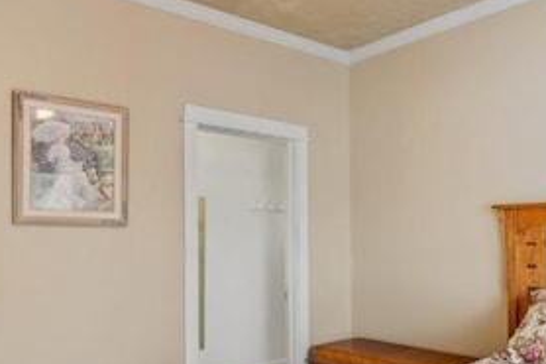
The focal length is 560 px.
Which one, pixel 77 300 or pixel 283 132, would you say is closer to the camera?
pixel 77 300

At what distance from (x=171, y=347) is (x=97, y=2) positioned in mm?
1896

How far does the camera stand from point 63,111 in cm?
302

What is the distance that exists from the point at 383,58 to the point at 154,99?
1618 millimetres

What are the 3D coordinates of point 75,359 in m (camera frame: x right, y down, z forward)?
(-0.99, 0.91, 2.93)

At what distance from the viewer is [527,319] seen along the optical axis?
8.21 feet

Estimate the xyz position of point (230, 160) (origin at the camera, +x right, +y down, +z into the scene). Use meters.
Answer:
(-0.33, -0.16, 4.87)

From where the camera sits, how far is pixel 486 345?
3.08 m

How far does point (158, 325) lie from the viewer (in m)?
3.20

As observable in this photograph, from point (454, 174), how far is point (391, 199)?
1.79 feet

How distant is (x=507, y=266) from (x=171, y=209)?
1931 mm

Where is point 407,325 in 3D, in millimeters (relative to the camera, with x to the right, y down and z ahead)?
(914, 972, 3597)

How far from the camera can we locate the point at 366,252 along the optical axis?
3.96 m

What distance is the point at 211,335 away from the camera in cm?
462

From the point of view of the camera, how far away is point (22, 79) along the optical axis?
2.94m

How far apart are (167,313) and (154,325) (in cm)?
10

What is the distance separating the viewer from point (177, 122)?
3391mm

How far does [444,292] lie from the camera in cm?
337

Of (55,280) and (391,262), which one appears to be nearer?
(55,280)

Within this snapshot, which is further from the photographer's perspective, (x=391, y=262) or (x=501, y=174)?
(x=391, y=262)

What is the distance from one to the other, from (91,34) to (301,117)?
1.41 meters
